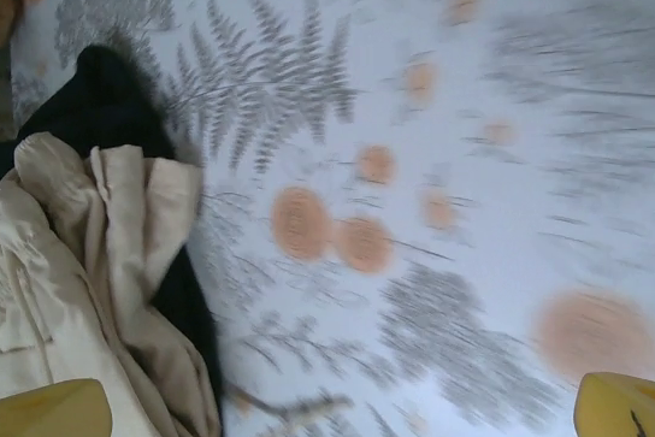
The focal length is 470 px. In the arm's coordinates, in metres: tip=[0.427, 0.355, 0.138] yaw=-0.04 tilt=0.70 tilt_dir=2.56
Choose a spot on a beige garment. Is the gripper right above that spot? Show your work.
Beige garment: at (58, 281)
Spot straight below the gripper: (514, 279)
Offset right in the image ≈ -0.215 m
Offset up in the image ≈ -0.012 m
Image right, in the arm's axes = (cos(yaw), sin(yaw)) = (cos(-0.04), sin(-0.04)) = (0.999, -0.040)
Image up, in the arm's axes = (-sin(yaw), cos(yaw)) = (0.040, 0.999)
Move = offset right × image right + offset up × image up = -0.215 × (0.999, -0.040) + (-0.012) × (0.040, 0.999) = (-0.215, -0.003) m
New position = tip + move = (0.427, 0.355) + (-0.215, -0.003) = (0.212, 0.352) m
Distance to move = √((-0.215)² + (-0.003)²) = 0.215 m
Lined up (within 0.02 m)? 0.215 ≥ 0.02, so no
